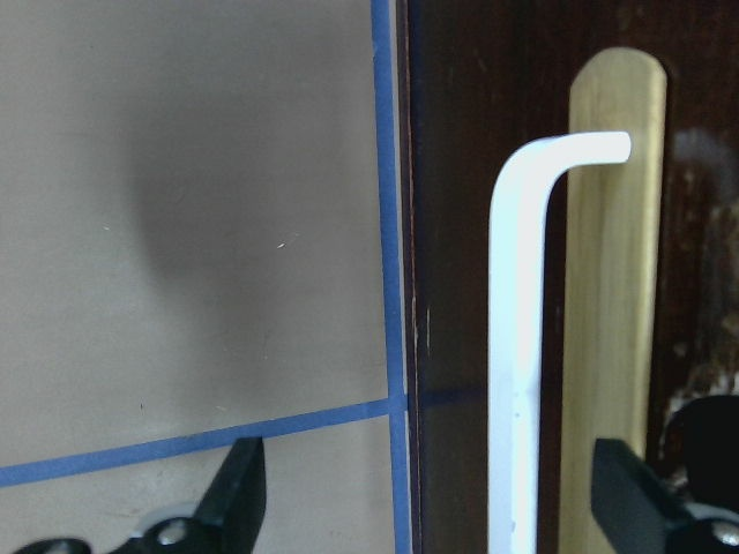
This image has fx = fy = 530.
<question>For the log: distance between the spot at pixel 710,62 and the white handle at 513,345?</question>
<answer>About 0.074 meters</answer>
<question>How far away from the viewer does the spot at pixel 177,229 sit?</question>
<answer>About 0.260 meters</answer>
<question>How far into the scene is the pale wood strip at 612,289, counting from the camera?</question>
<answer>About 0.137 meters</answer>
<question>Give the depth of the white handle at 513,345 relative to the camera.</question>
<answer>About 0.129 meters</answer>
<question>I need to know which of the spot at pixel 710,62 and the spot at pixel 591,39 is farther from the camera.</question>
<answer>The spot at pixel 591,39</answer>
